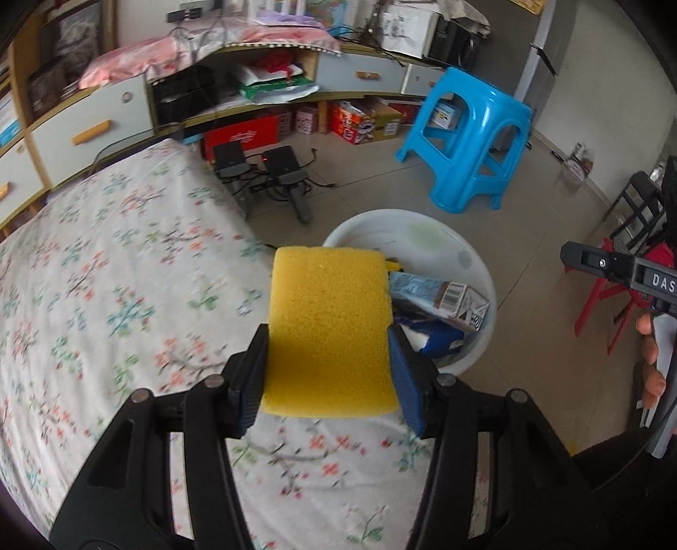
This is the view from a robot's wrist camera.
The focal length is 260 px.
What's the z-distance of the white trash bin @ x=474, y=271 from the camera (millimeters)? Approximately 258 millimeters
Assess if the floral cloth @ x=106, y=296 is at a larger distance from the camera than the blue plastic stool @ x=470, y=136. No
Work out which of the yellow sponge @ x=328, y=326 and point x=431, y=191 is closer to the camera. The yellow sponge @ x=328, y=326
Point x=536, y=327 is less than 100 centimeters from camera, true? Yes
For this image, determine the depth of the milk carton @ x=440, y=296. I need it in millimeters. Approximately 227 millimeters
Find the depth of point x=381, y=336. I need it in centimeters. Approximately 11.1 centimeters
